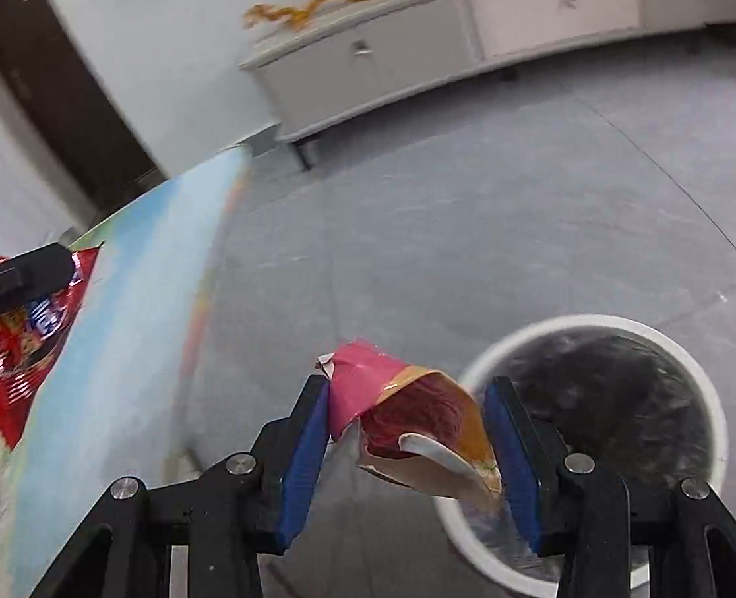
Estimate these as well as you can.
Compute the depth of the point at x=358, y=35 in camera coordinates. Somewhere near 91.6 centimetres.
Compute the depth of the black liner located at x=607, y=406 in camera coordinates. Somewhere near 34.3 centimetres.
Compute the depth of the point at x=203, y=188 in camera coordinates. Somewhere near 32.1 centimetres.
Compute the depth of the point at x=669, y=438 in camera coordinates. Somewhere near 26.6 centimetres.
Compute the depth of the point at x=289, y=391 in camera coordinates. Somewhere near 75.0 centimetres.
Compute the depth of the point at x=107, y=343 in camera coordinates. Somewhere near 24.6 centimetres.
